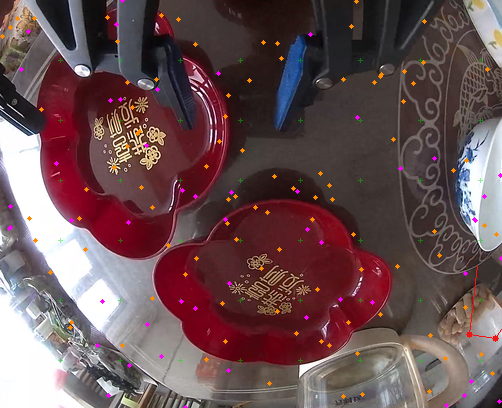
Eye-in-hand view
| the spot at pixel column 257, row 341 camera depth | 0.191m |
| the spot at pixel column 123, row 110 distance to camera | 0.139m |
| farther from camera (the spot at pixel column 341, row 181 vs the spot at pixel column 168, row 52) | the spot at pixel column 341, row 181 |
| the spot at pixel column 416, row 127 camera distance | 0.127m |
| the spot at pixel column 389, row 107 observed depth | 0.126m |
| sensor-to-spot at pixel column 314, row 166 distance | 0.148m |
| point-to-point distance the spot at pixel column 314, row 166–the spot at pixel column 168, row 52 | 0.118m |
